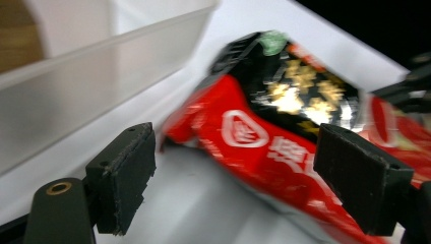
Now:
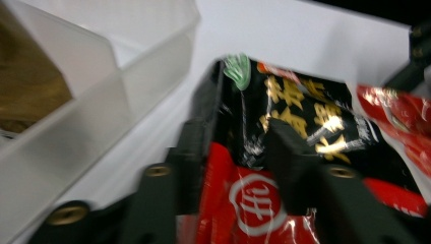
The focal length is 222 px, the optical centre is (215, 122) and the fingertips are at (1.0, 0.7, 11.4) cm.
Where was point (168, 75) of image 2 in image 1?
[169, 57]
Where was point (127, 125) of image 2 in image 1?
[109, 103]
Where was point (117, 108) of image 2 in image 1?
[102, 81]
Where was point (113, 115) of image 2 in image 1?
[95, 88]
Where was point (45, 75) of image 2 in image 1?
[10, 18]
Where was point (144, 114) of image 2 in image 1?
[132, 95]
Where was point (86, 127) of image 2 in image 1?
[58, 96]
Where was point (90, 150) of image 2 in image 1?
[56, 125]
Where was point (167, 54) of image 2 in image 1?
[175, 33]
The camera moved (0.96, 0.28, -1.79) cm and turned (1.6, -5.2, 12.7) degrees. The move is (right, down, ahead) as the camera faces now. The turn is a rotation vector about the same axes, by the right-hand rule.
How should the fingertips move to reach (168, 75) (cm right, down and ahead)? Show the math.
In image 1: (169, 57)
Lens distortion: small
Without the rotation = (169, 57) rotated by (-1.6, 5.2, -12.7) degrees = (178, 74)
Shift in x = 178 − 168 = 10 px
Pixels from centre = 178 − 215 = -37 px
Depth = (focal length × move right − pixels from centre × move ahead) ÷ shift = (222 × 0.96 − (-37) × (-1.79)) ÷ 10 = (213.12 − 66.23) ÷ 10 = 146.89 ÷ 10 = 14.7 cm
Right of the camera = (x − centre x) × depth ÷ focal length = (168 − 215) × 14.7 ÷ 222 = -3.1 cm
Down from the camera = (y − centre y) × depth ÷ focal length = (75 − 122) × 14.7 ÷ 222 = -3.1 cm
Offset = (right, down, depth) − fingertips = (-3.1, -3.1, 14.7) − (1.0, 0.7, 11.4) = (-4.1, -3.8, 3.3) cm
Is that point where the fingertips would close? no
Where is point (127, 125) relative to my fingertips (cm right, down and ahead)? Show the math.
In image 1: (109, 103)
Lens distortion: small
Without the rotation = (109, 103) rotated by (-1.6, 5.2, -12.7) degrees = (132, 130)
Shift in x = 132 − 127 = 5 px, too small to triangulate
Depth ≈ 14.1 cm
Right of the camera = (x − centre x) × depth ÷ focal length = (127 − 215) × 14.1 ÷ 222 = -5.6 cm
Down from the camera = (y − centre y) × depth ÷ focal length = (125 − 122) × 14.1 ÷ 222 = 0.2 cm
Offset = (right, down, depth) − fingertips = (-5.6, 0.2, 14.1) − (1.0, 0.7, 11.4) = (-6.6, -0.5, 2.7) cm
Is that point where the fingertips would close? no
